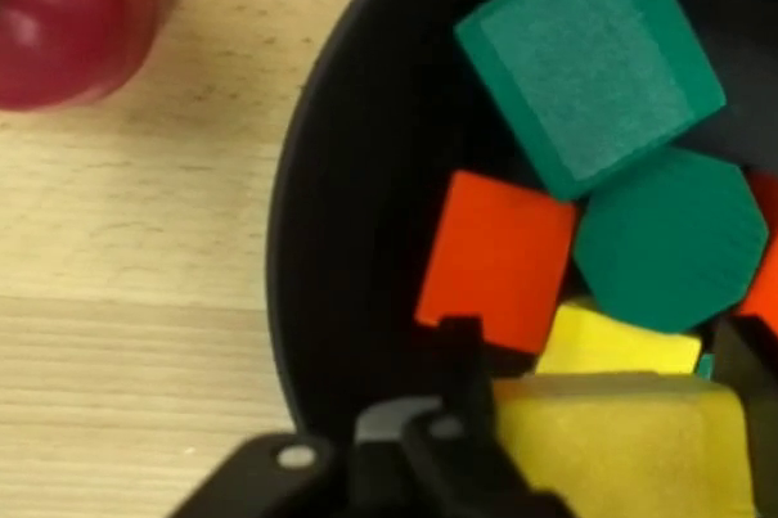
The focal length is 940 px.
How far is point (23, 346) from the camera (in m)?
0.25
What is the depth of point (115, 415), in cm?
25.6
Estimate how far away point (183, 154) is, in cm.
23.2
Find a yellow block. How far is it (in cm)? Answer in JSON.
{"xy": [598, 346], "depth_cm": 20.2}
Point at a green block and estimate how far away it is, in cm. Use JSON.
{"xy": [581, 44], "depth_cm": 17.3}
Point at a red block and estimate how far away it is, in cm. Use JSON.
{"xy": [500, 250], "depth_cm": 19.6}
